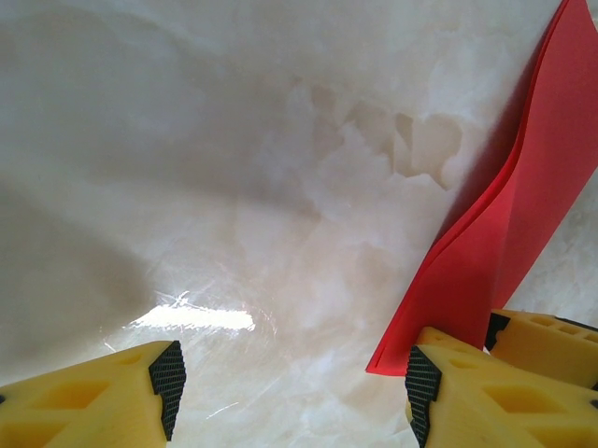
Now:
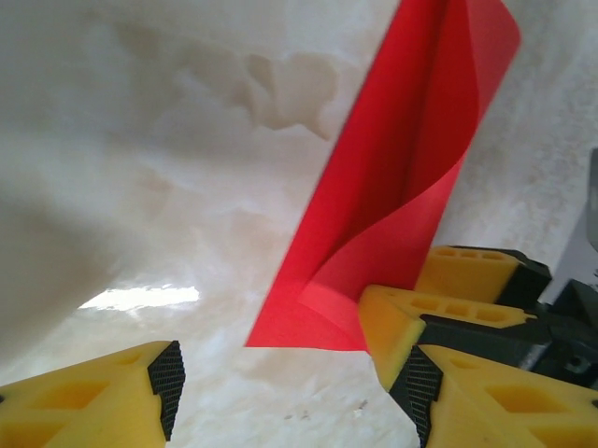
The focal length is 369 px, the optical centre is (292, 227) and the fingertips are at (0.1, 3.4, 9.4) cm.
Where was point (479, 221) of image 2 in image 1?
[574, 284]
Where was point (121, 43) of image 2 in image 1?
[312, 101]
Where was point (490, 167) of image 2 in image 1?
[590, 230]
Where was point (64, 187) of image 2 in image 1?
[250, 213]
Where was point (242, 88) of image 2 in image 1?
[388, 140]
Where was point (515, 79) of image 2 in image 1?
out of view
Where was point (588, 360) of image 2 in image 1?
out of view
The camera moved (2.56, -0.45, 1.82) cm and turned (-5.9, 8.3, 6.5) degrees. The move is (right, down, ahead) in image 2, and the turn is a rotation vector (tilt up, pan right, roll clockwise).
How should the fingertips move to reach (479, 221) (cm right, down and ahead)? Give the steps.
Same point in image 1: (574, 284)
Lens distortion: small, but there's too little parallax to triangulate reliably
Depth ≈ 27.5 cm
Right of the camera ≈ 14.1 cm
Down from the camera ≈ -0.4 cm
From the fingertips = (right, down, depth) − fingertips = (14.1, -0.4, 27.5) − (0.1, 3.4, 9.4) = (14.0, -3.8, 18.1) cm
Would closing now pinch that exact spot? no
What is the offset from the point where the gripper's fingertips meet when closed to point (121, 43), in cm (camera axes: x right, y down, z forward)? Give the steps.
Same point in image 1: (312, 101)
Lens distortion: small
With the camera's turn undone = (312, 101) rotated by (5.9, -8.3, -6.5) degrees = (241, 58)
Shift in x = 241 − 121 = 120 px
Pixels from centre = 241 − 292 = -51 px
Depth = (focal length × move right − pixels from centre × move ahead) ÷ shift = (369 × 2.56 − (-51) × 1.82) ÷ 120 = (944.64 − (-92.82)) ÷ 120 = 1037.46 ÷ 120 = 8.6 cm
Right of the camera = (x − centre x) × depth ÷ focal length = (121 − 292) × 8.6 ÷ 369 = -4.0 cm
Down from the camera = (y − centre y) × depth ÷ focal length = (43 − 227) × 8.6 ÷ 369 = -4.3 cm
From the fingertips = (right, down, depth) − fingertips = (-4.0, -4.3, 8.6) − (0.1, 3.4, 9.4) = (-4.1, -7.7, -0.8) cm
Would closing now pinch that exact spot? no
